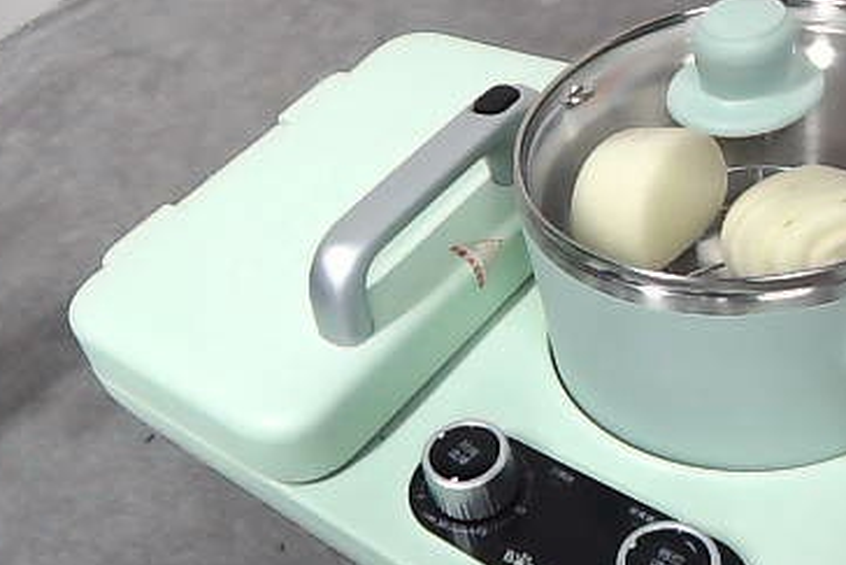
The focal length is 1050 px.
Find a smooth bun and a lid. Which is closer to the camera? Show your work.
Smooth bun: pixel (644, 194), depth ≈ 38.1 cm
Lid: pixel (763, 110), depth ≈ 33.5 cm
Depths: 33.5 < 38.1
Closer to the camera: lid
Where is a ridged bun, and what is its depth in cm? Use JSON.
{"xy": [807, 222], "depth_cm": 35.5}
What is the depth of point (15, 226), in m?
0.686
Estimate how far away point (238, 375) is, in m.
0.418
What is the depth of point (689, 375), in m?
0.344
